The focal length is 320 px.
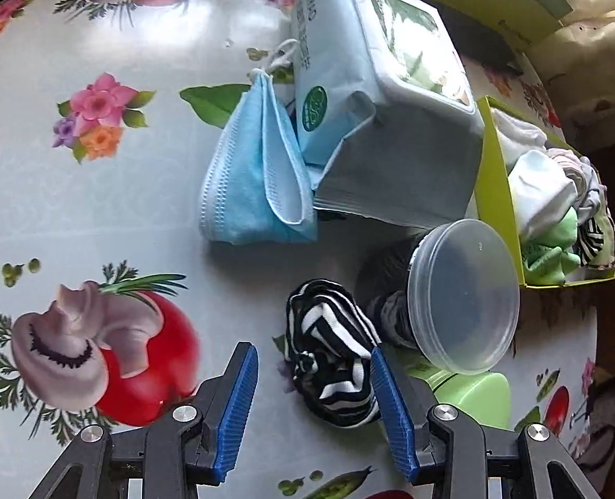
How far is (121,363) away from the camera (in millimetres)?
124

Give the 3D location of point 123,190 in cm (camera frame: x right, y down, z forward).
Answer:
(-9.0, -3.0, 13.8)

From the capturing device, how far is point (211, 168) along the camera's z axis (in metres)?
0.142

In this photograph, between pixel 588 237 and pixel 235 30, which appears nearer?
pixel 235 30

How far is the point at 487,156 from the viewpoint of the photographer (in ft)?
0.687

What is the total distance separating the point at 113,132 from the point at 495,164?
24.7 centimetres

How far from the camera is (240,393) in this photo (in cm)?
8.9

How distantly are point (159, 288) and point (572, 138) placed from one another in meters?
0.965

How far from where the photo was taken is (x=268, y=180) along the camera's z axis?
138 mm

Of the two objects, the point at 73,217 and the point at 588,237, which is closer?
the point at 73,217

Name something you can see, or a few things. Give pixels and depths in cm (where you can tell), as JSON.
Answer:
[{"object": "rolled black-and-white striped sock", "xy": [330, 353], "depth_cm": 13.6}, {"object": "clear plastic cup", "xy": [463, 303]}, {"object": "blue face mask", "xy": [256, 175], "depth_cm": 13.8}]

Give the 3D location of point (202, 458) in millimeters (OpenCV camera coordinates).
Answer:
(-26, 50, 62)

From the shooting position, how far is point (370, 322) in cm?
15.5

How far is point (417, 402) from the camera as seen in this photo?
0.253 feet

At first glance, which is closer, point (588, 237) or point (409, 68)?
point (409, 68)

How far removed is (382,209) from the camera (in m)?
0.154

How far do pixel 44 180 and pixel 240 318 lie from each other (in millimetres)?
127

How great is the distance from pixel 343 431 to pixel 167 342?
10.4 centimetres
